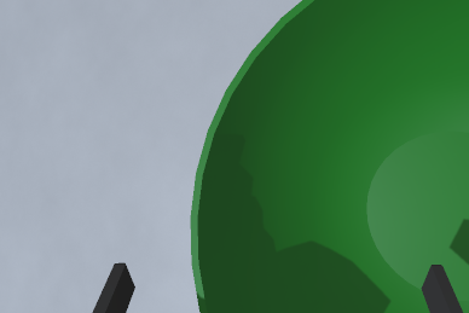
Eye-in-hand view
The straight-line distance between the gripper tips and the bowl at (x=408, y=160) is 8 centimeters.
